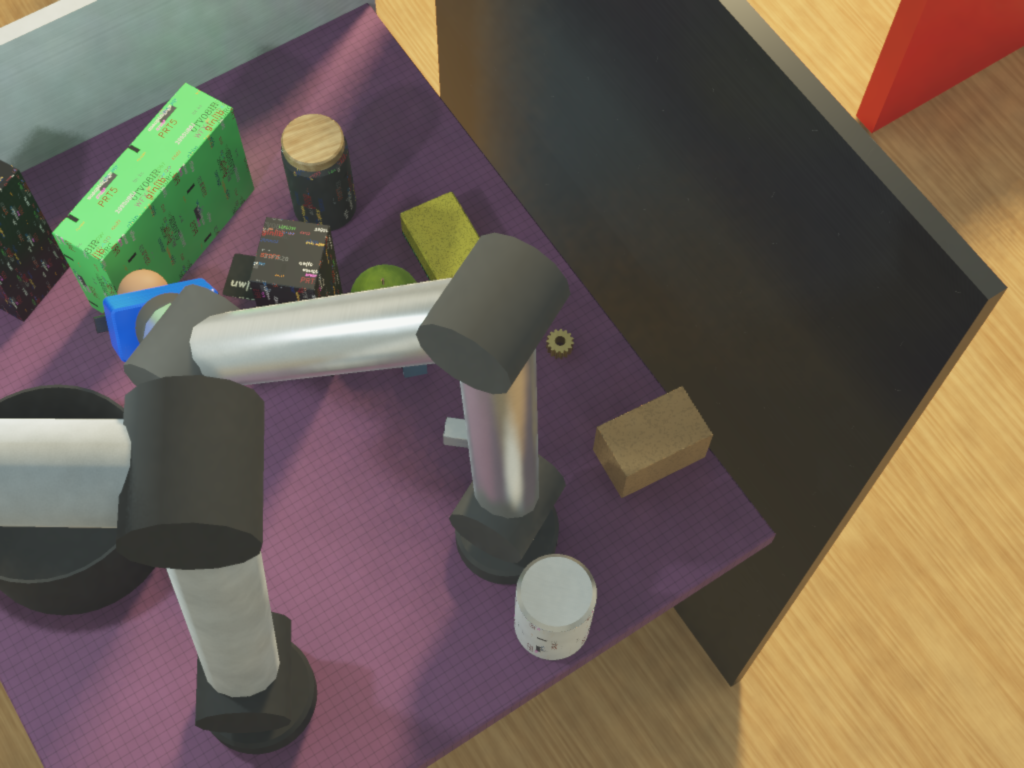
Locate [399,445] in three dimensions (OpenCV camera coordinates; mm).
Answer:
(-117, 64, 1468)

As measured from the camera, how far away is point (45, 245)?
1489 mm

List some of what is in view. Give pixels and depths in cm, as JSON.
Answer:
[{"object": "jar", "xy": [318, 171], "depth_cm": 147.1}, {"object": "sponge", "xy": [439, 235], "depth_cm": 153.2}]

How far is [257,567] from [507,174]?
105.4 cm

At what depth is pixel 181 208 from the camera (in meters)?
1.47

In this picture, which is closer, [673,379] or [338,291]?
[338,291]

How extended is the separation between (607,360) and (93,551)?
56.6cm

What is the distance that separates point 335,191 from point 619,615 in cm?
53.8

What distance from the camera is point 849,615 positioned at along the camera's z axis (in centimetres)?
230.2

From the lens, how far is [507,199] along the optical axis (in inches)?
62.95

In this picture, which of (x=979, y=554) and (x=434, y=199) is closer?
(x=434, y=199)

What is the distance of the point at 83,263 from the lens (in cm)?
141.9

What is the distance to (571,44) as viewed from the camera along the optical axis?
1.52 m

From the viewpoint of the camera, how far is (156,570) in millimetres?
1406

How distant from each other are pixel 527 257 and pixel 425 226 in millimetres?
563

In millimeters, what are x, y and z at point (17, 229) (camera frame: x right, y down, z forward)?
(-502, -157, 1429)

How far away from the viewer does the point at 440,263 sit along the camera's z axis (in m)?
1.52

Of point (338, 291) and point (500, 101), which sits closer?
point (338, 291)
